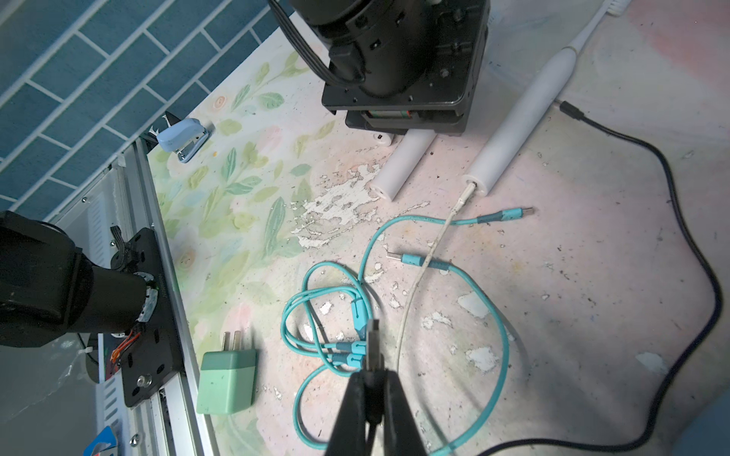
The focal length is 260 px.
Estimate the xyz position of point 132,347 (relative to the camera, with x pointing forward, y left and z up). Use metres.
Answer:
(0.286, 0.264, -0.116)

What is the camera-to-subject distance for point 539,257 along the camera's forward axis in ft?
0.619

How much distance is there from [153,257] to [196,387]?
0.549 feet

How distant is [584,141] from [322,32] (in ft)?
0.687

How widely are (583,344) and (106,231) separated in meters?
0.589

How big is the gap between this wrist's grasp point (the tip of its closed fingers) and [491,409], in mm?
119

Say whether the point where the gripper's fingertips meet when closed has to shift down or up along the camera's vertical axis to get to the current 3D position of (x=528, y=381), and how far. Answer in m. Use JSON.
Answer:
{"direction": "down", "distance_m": 0.038}

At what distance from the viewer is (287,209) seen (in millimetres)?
287

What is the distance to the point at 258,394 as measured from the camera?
9.03 inches

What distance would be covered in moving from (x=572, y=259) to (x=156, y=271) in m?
0.426

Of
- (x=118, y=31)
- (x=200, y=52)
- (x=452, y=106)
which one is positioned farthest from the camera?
(x=200, y=52)

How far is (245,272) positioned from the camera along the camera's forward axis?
0.279 meters

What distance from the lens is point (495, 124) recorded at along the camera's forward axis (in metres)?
0.235

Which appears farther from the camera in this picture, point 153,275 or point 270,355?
point 153,275

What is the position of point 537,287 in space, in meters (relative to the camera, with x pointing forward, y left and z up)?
(0.183, -0.120, -0.034)

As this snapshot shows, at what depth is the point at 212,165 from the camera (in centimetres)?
36.1

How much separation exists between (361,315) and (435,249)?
0.264 ft

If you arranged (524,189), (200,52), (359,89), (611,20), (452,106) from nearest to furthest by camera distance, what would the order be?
(452,106) < (359,89) < (524,189) < (611,20) < (200,52)

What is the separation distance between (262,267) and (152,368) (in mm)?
149

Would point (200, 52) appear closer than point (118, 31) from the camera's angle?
No

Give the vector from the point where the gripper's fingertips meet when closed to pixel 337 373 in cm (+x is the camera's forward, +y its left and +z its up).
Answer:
(11.3, 2.5, -5.3)

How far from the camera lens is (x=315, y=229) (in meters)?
0.266

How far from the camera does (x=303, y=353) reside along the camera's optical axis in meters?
0.223

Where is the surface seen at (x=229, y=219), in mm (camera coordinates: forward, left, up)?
(314, 170, 19)

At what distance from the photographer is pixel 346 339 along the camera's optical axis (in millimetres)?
219

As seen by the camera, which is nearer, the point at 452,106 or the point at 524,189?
the point at 452,106

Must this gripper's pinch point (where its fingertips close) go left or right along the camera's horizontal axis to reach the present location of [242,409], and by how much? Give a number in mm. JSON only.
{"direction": "left", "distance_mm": 109}
